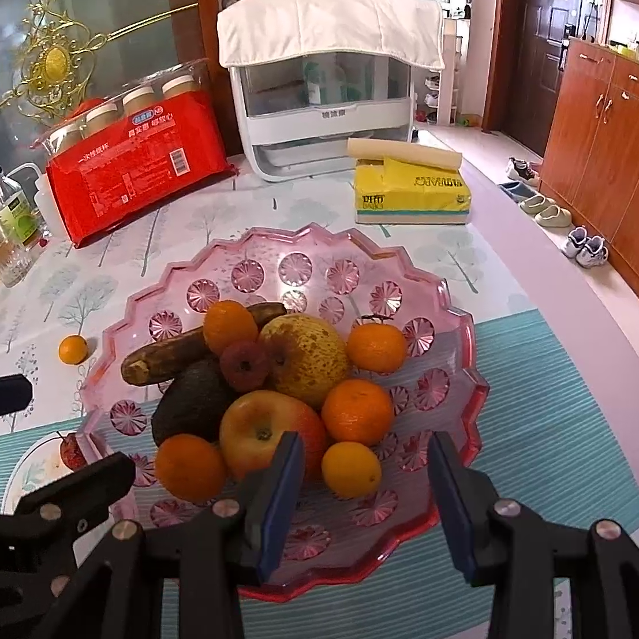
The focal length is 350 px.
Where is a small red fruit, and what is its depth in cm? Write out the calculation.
Location: (243, 361)
Edges: (237, 341), (253, 390)
Span in the image = √((253 − 237)² + (390 − 341)²) = 52 px
Actual span ≈ 3.2 cm
Distance = focal length × actual span / span in the image = 350 × 3.2 / 52 = 21.5 cm
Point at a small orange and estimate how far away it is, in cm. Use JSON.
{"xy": [227, 322], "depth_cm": 22.0}
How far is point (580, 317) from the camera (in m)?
0.315
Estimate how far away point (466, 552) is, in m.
0.070
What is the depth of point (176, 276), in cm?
26.5
